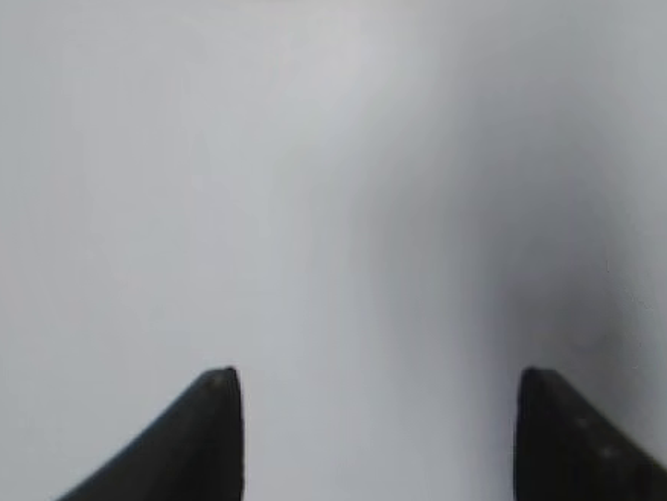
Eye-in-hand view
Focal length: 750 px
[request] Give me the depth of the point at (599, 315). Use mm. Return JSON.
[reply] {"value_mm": 287}
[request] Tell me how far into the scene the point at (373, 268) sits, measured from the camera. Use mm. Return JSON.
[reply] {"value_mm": 290}
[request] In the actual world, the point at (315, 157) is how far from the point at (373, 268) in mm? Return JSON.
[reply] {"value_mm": 48}
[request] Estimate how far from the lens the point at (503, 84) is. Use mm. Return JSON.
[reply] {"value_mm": 270}
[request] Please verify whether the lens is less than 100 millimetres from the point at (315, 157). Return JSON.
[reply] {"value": false}
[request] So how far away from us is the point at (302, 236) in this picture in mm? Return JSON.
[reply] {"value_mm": 289}
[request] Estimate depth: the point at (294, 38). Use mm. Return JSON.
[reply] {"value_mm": 271}
